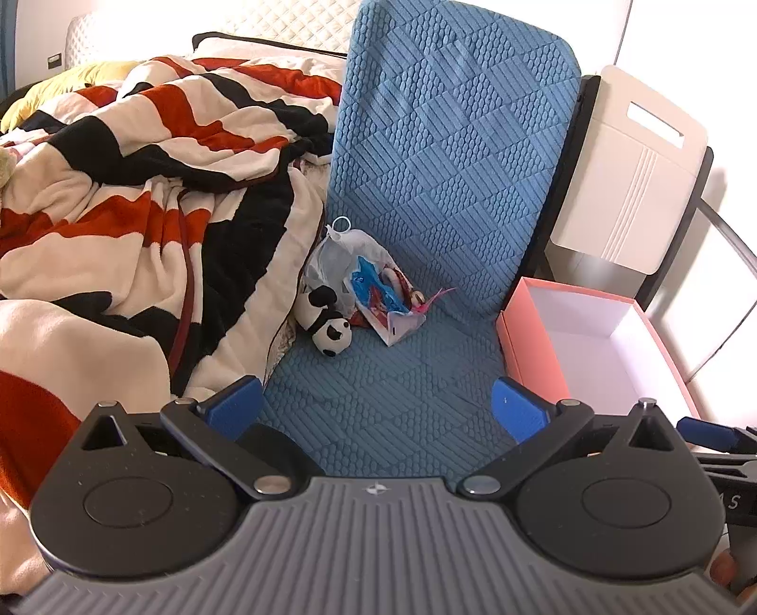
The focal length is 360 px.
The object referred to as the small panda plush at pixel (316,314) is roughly 103 mm long.
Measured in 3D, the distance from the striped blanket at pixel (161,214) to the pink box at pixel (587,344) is 804 mm.
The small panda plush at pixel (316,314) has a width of 59 mm.
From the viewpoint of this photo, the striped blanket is 402 mm away.
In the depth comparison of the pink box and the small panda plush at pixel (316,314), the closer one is the small panda plush.
